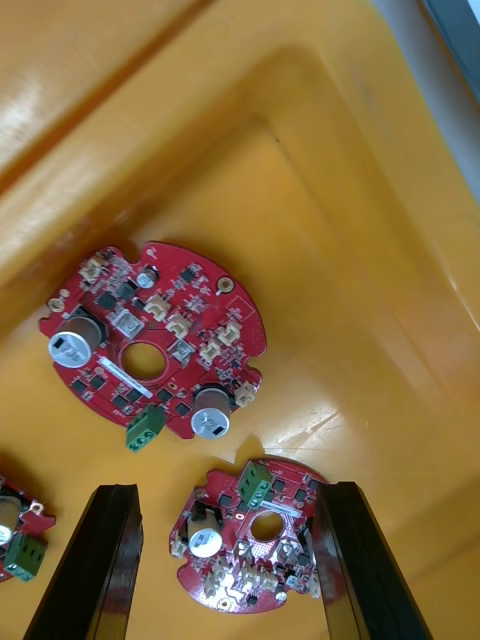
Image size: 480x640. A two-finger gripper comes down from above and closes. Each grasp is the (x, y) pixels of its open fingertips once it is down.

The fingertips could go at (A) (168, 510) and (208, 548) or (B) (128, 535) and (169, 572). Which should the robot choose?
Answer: A

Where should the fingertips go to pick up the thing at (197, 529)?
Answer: [[169, 494], [225, 550]]

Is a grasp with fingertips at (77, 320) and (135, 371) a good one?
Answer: No

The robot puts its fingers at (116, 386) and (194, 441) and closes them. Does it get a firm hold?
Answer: Yes

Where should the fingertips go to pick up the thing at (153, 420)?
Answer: [[120, 400], [170, 443]]

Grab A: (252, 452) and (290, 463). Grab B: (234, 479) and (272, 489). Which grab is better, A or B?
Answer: B

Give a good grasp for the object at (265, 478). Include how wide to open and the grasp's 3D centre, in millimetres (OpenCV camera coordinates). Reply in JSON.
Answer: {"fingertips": [[230, 473], [276, 491]], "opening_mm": 30, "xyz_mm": [12, 84, 190]}

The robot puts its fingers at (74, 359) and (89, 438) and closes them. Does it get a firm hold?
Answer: No

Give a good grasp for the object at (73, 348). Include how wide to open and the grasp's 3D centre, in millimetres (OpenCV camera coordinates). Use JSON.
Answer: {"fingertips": [[40, 306], [119, 360]], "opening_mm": 37, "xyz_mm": [-60, 10, 158]}

